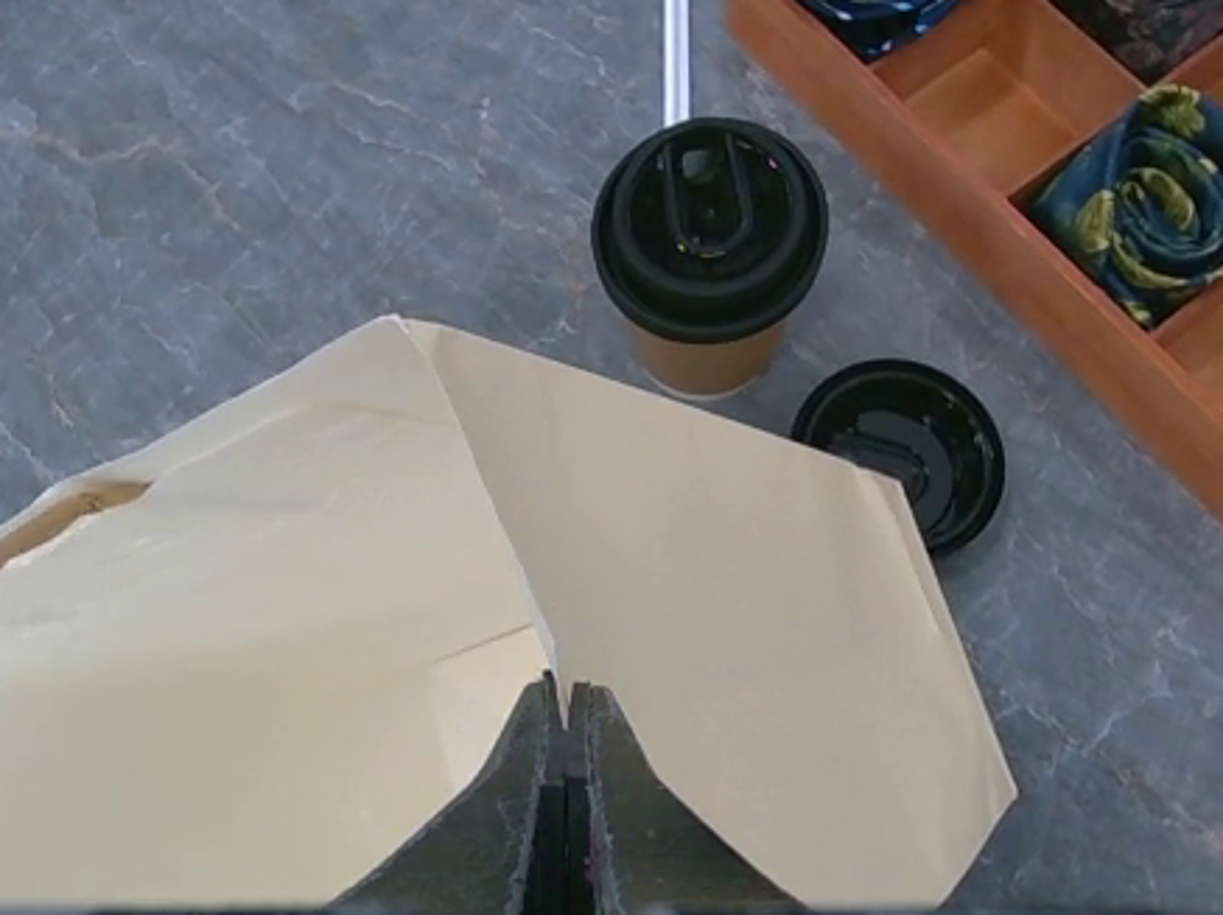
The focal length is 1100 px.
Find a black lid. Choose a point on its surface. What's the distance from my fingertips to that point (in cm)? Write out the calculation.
Where the fingertips would meet: at (571, 709), depth ≈ 14.9 cm
Black lid: at (712, 216), depth ≈ 40.2 cm
Ahead = object depth - fingertip depth = 40.2 - 14.9 = 25.3 cm
Right of the fingertips ≈ 4.9 cm
Down from the fingertips ≈ -14.6 cm
Straight-line distance = √(ahead² + right² + down²) = √(25.3² + 4.9² + (-14.6)²) = 29.6 cm
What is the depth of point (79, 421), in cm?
51.5
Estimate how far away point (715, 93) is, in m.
0.54
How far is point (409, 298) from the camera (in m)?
0.52
